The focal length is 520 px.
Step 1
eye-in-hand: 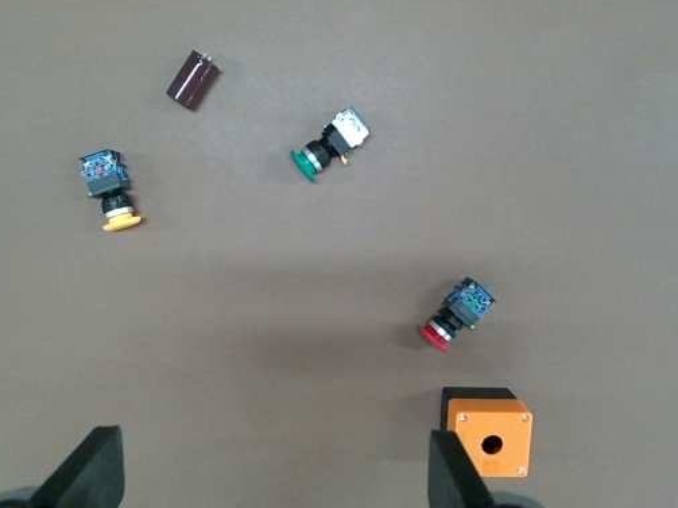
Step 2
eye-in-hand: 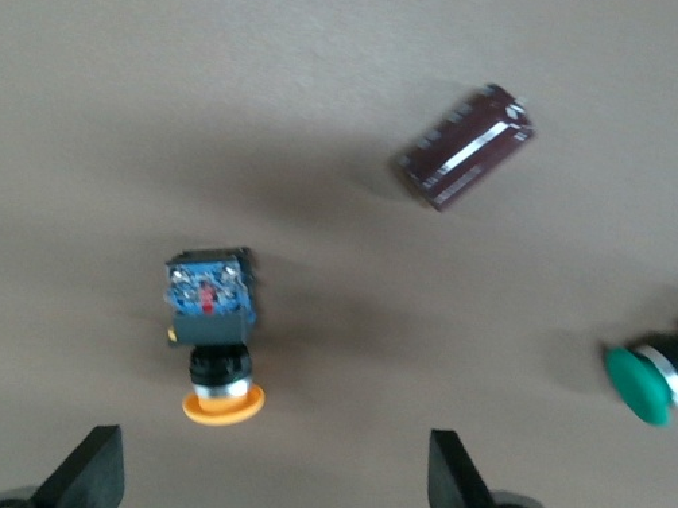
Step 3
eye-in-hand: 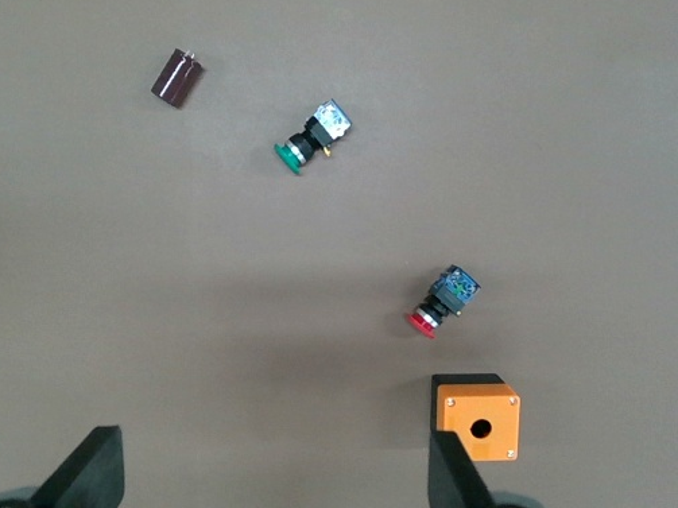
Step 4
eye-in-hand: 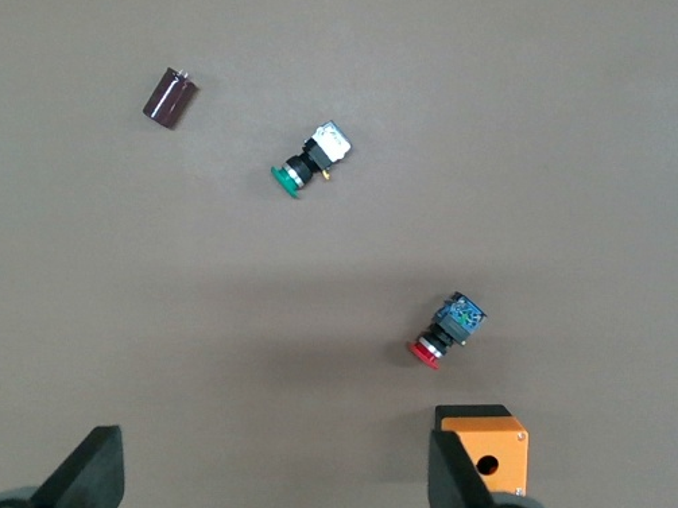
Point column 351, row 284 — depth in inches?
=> about 22 in
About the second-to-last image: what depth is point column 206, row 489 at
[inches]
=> about 24 in
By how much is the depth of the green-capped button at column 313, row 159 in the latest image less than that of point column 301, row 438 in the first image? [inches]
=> 3 in
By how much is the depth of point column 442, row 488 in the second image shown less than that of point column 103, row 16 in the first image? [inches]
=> 15 in
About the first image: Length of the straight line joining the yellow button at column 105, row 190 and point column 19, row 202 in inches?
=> about 4 in
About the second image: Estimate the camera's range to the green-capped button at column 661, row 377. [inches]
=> about 9 in
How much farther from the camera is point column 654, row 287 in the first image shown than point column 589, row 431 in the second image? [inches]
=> 12 in
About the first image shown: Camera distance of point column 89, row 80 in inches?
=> about 21 in
